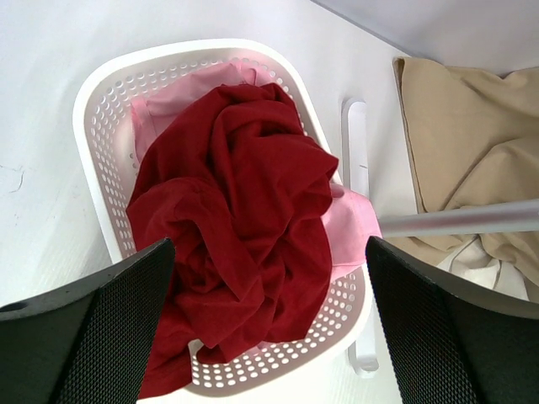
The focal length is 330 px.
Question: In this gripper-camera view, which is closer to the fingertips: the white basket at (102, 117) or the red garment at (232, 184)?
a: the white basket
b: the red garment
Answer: b

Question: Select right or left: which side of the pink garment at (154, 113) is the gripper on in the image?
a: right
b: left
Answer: a

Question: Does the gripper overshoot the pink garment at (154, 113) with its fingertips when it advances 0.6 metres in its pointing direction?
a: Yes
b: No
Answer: a

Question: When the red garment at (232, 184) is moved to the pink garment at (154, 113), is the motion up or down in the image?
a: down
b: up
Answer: b

